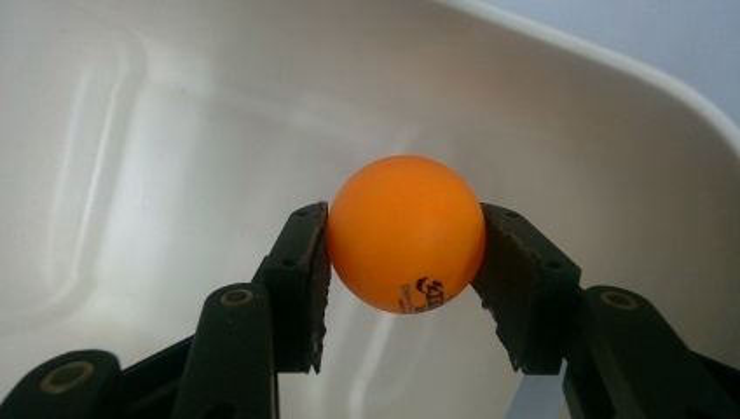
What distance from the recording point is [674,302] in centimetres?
19.5

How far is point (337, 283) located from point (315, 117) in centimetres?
9.2

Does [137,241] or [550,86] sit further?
[137,241]

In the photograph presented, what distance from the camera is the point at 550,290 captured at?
65 mm

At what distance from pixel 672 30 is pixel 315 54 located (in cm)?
18.1

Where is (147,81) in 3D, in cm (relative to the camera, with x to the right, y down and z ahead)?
(-12.2, -7.1, 20.7)

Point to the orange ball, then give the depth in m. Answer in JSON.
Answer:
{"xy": [405, 234], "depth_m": 0.076}

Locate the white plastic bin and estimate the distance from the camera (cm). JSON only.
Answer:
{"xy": [173, 131], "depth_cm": 21.0}

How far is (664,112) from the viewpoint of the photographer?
0.189 meters

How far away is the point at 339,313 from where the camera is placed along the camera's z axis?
0.216m

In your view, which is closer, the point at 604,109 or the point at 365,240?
the point at 365,240

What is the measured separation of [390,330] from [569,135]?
5.67 inches

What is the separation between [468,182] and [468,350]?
0.098m

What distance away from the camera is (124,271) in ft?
0.736

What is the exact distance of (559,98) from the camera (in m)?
0.196

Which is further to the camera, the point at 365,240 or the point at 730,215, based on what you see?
the point at 730,215

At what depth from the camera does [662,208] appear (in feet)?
0.634

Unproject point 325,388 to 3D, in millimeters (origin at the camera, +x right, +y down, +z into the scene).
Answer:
(-26, 105, 222)

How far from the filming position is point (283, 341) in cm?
7.5
